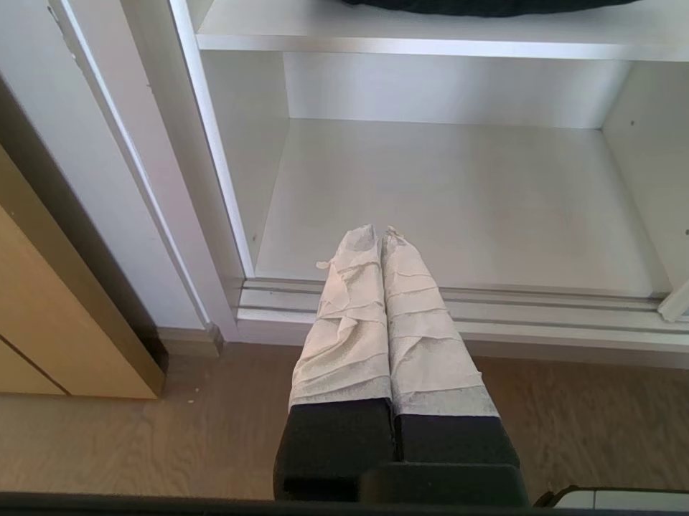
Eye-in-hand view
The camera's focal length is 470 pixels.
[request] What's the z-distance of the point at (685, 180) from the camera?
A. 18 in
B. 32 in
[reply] B
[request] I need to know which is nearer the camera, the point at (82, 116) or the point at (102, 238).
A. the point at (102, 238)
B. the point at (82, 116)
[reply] B
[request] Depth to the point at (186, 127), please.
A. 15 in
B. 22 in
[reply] B
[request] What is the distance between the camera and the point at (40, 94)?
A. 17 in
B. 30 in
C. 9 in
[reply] A
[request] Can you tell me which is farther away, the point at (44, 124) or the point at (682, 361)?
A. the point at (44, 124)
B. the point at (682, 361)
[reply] B
